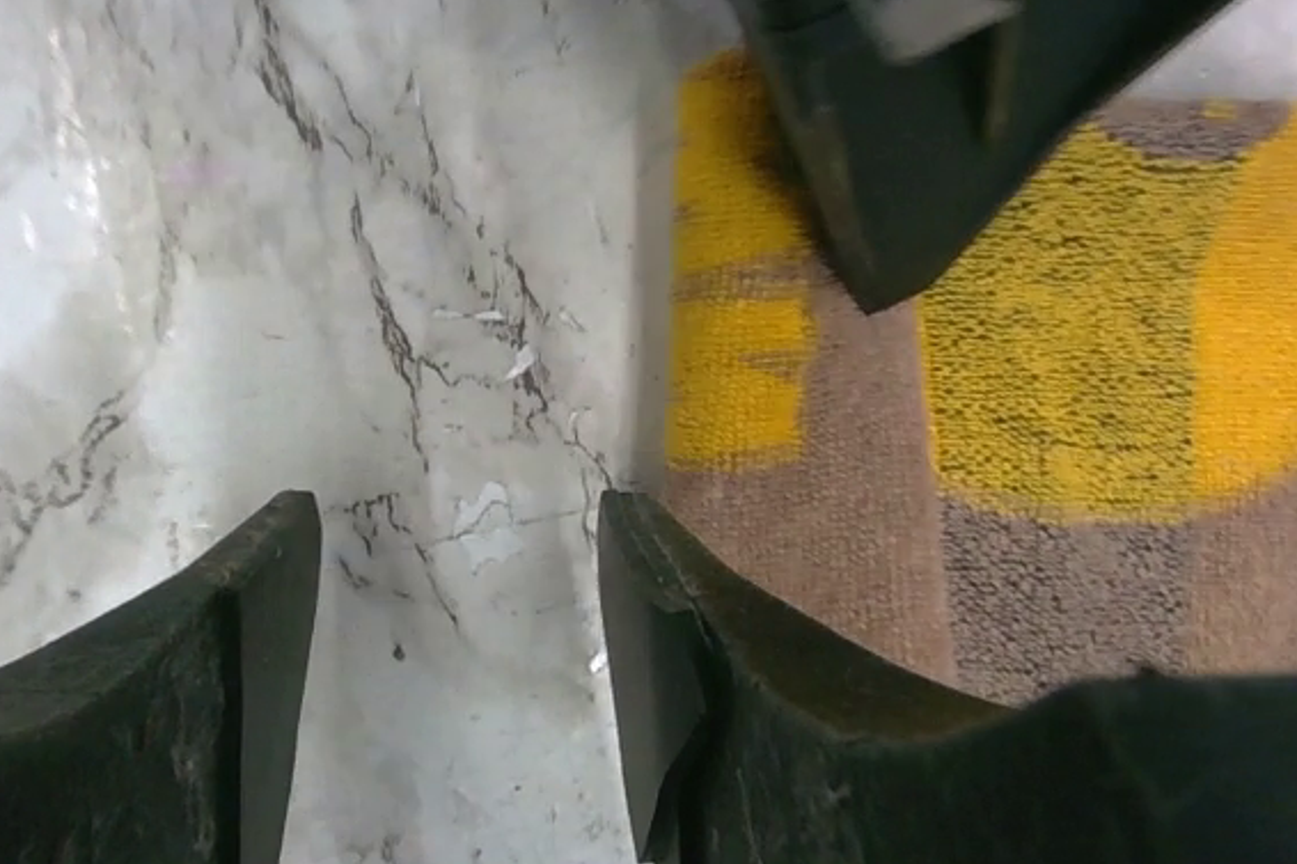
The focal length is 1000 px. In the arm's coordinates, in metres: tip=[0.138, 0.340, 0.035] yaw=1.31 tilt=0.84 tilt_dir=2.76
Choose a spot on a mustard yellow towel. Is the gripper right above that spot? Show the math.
Mustard yellow towel: pixel (1103, 466)
Going straight down, the gripper lands at: (447, 487)
Error right in the image ≈ 0.112 m
Error up in the image ≈ 0.002 m
Image right, in the arm's axes = (cos(yaw), sin(yaw)) = (cos(1.31), sin(1.31)) = (0.258, 0.966)
Image up, in the arm's axes = (-sin(yaw), cos(yaw)) = (-0.966, 0.258)
Move = error right × image right + error up × image up = 0.112 × (0.258, 0.966) + 0.002 × (-0.966, 0.258) = (0.027, 0.109) m
Target = tip + move = (0.138, 0.340) + (0.027, 0.109) = (0.165, 0.449) m
Distance to move = √(0.027² + 0.109²) = 0.112 m
Lined up (within 0.02 m)? 0.112 ≥ 0.02, so no
